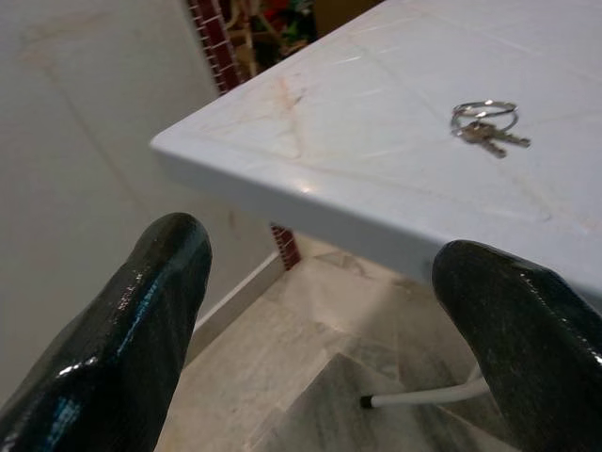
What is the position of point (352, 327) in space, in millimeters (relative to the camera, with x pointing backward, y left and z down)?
(-1003, -131, 267)

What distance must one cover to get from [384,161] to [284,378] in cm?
81.2

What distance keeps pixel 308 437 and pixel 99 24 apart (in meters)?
0.970

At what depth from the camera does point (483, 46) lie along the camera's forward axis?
373mm

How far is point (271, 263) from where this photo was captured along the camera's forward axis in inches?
45.71

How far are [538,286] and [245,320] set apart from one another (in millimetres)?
1096

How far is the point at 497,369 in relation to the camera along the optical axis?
0.078 metres

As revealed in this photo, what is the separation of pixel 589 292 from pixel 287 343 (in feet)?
3.024

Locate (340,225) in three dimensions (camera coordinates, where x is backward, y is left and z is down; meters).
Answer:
(-0.244, -0.025, 0.000)

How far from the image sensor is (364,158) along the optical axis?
270 mm

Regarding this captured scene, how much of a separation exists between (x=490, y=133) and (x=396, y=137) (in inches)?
2.48

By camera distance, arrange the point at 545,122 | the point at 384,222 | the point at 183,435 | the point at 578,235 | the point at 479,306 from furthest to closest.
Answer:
the point at 183,435 > the point at 545,122 > the point at 384,222 > the point at 578,235 > the point at 479,306

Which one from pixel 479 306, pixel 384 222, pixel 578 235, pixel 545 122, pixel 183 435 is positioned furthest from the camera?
pixel 183 435

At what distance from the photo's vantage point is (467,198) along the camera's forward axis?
214 millimetres

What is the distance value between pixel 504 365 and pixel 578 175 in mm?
180

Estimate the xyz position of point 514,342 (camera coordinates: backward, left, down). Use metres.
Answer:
(-0.072, -0.041, 0.022)

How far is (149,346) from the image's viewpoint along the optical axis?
0.065m

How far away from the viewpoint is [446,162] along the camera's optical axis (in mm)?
244

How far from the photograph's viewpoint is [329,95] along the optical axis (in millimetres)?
372

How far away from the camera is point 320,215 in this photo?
9.94 inches

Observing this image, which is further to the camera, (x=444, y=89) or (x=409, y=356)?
(x=409, y=356)

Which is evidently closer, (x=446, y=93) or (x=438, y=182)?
(x=438, y=182)

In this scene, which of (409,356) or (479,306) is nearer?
(479,306)
